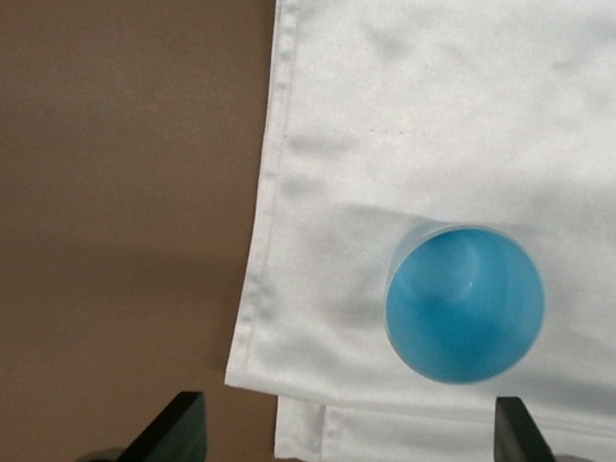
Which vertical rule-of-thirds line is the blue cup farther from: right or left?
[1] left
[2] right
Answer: 1
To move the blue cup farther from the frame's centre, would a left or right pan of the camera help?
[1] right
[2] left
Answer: 2
